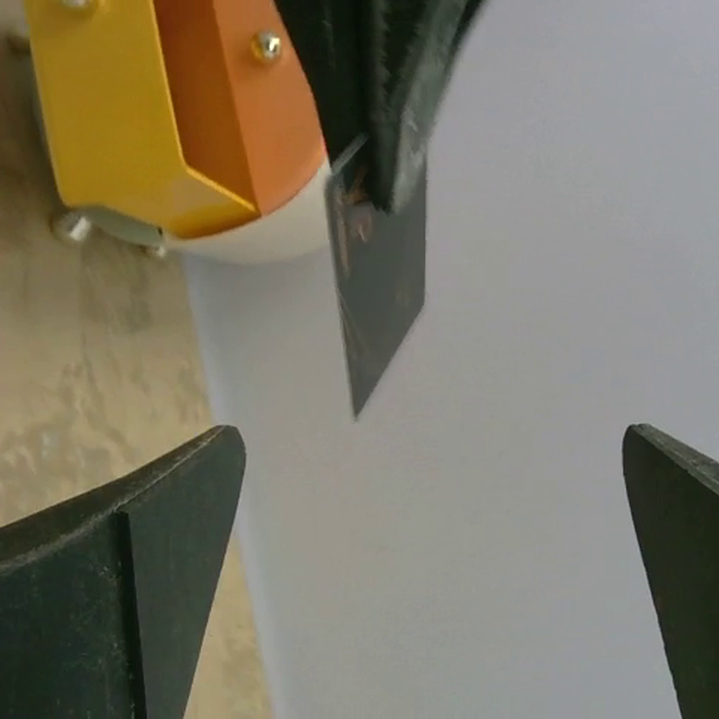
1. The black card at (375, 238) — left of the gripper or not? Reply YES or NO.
YES
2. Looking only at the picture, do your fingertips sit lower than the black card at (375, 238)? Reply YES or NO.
YES
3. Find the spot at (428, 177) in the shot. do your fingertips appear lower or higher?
lower
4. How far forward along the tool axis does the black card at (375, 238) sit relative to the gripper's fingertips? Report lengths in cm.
4.5 centimetres
